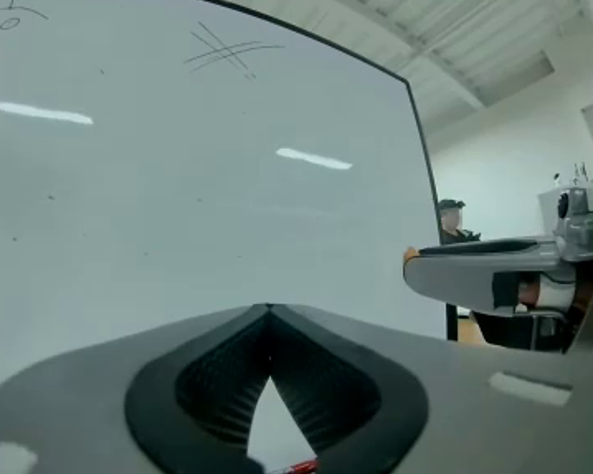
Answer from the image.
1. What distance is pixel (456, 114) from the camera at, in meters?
3.005 meters
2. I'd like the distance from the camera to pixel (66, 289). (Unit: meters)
0.233 meters
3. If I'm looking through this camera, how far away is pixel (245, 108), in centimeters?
38.3 centimeters
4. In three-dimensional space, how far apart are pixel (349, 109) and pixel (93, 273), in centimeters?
57.1 centimeters
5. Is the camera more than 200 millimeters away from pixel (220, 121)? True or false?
true
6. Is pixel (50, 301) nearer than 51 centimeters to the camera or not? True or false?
true
